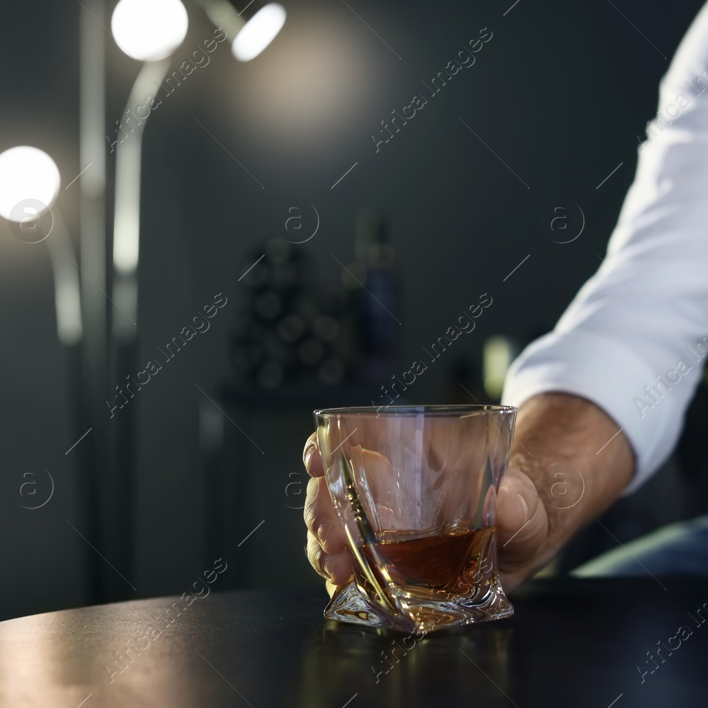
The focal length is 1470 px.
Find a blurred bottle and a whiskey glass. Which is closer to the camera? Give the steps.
Blurred bottle: at (375, 296), depth: about 211.5 cm
Whiskey glass: at (417, 511), depth: about 68.9 cm
Depths: 68.9 < 211.5
Closer: whiskey glass
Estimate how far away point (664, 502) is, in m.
1.426
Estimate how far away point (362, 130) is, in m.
2.393
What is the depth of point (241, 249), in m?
2.299
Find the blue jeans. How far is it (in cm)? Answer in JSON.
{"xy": [685, 543], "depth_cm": 107.0}
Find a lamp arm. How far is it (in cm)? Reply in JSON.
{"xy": [131, 196], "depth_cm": 187.9}
